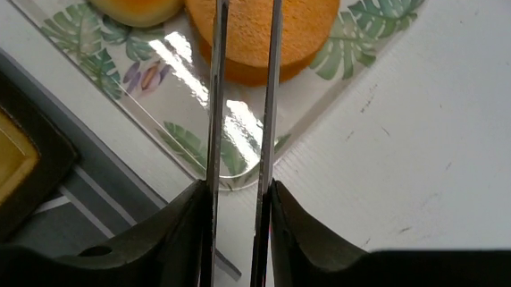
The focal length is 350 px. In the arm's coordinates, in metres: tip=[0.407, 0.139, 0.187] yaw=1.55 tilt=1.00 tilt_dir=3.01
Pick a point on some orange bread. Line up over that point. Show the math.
Orange bread: at (311, 0)
Spot straight below the gripper: (216, 186)
Gap right in the picture ≈ 0.057 m
Gap up in the picture ≈ 0.127 m
Picture right, in the arm's axes = (cos(yaw), sin(yaw)) = (cos(1.55), sin(1.55)) = (0.021, 1.000)
Picture up, in the arm's axes = (-sin(yaw), cos(yaw)) = (-1.000, 0.021)
Move = gap right × picture right + gap up × picture up = 0.057 × (0.021, 1.000) + 0.127 × (-1.000, 0.021) = (-0.126, 0.060) m
New position = tip + move = (0.407, 0.139) + (-0.126, 0.060) = (0.281, 0.199) m
Distance to move = √((-0.126)² + 0.060²) = 0.140 m
Lined up before the move (within 0.02 m)? 0.140 ≥ 0.02, so no
